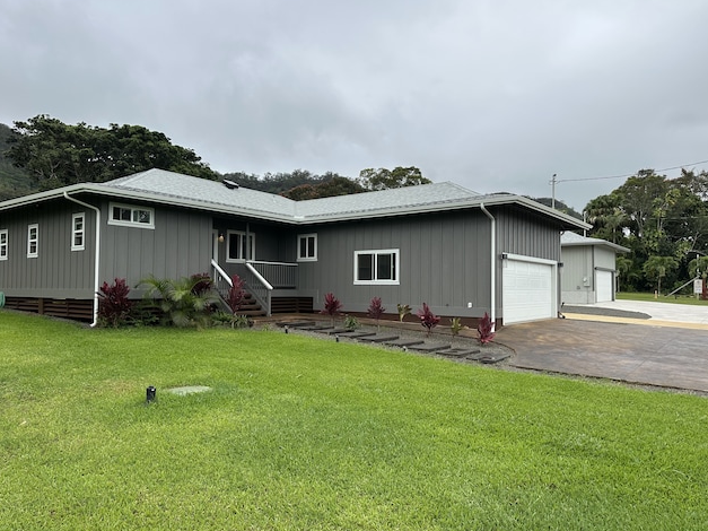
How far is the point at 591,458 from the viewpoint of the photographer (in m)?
3.37

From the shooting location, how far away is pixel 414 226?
1241 centimetres

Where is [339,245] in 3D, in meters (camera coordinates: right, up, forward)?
(-0.45, 0.60, 13.84)

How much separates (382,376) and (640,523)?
3766mm

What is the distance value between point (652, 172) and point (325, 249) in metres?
41.3

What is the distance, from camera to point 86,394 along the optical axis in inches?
191

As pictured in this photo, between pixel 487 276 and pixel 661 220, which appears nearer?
pixel 487 276

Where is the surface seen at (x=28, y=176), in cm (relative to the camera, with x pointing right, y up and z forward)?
(-2479, 675, 3444)

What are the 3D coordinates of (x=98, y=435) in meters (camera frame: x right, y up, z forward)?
(-2.09, -1.39, 3.68)

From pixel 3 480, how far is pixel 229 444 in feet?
4.64

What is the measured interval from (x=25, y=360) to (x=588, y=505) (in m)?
7.20

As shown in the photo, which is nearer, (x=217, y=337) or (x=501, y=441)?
(x=501, y=441)

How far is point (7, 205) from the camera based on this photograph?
1238 centimetres

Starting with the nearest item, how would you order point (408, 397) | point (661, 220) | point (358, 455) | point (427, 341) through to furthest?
point (358, 455)
point (408, 397)
point (427, 341)
point (661, 220)

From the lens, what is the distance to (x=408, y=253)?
12477 millimetres

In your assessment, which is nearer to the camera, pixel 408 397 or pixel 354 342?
pixel 408 397

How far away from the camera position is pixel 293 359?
7.00m

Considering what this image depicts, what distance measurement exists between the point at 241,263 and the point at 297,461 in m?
11.3

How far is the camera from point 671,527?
2438 millimetres

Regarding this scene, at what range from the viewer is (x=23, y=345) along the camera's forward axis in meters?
7.75

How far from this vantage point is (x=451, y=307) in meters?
11.7

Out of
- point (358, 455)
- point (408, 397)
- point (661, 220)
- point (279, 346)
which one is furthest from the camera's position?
point (661, 220)

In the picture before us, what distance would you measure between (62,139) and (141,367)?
34110 millimetres
